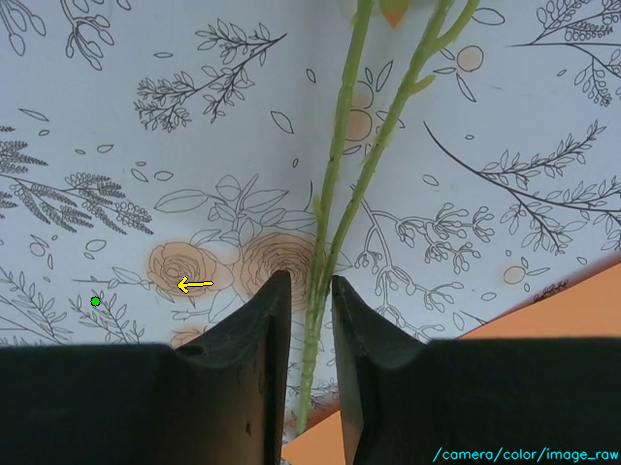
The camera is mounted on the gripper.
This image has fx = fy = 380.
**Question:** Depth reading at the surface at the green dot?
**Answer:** 0.161 m.

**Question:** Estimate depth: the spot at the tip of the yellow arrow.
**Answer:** 0.158 m.

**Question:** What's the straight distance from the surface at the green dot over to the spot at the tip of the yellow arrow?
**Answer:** 0.038 m.

